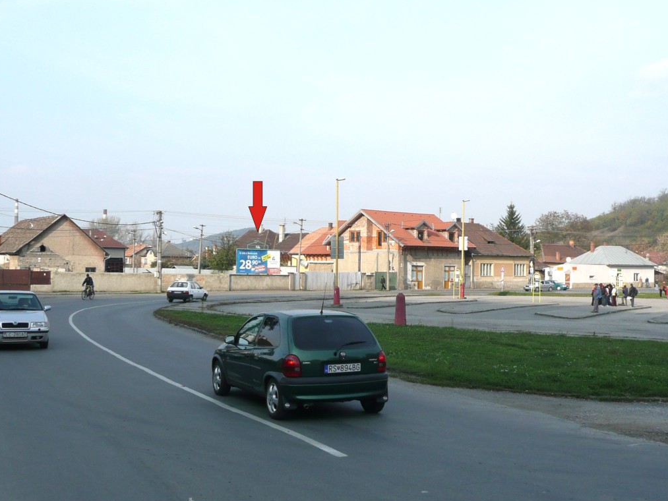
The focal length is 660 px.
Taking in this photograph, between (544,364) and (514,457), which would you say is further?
(544,364)

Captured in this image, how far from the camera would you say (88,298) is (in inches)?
1898

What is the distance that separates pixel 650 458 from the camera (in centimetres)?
709

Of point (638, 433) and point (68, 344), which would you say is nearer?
point (638, 433)

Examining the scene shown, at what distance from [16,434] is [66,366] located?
6.31 metres

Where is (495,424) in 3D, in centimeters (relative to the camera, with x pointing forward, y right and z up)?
(892, 217, -233)

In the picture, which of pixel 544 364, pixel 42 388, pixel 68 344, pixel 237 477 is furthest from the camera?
pixel 68 344

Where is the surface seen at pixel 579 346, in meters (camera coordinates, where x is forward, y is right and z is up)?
(16.93, 6.25, -2.45)

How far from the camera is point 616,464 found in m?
6.82

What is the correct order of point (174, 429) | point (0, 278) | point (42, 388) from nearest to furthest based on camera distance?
point (174, 429)
point (42, 388)
point (0, 278)

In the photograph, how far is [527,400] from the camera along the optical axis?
1090 centimetres

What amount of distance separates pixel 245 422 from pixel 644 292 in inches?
3043

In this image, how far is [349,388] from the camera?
882 centimetres

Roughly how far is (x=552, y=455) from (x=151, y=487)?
13.7 ft

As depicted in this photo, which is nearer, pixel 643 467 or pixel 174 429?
pixel 643 467

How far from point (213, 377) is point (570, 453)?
5.90m

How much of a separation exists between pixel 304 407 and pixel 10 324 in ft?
33.9

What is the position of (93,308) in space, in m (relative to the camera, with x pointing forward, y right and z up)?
(37.34, -13.53, -3.25)

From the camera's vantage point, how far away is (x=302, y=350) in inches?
345

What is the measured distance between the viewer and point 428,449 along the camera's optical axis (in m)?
7.34

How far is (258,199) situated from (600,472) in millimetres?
25666

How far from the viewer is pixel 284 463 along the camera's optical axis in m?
6.67

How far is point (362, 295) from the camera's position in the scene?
181 ft
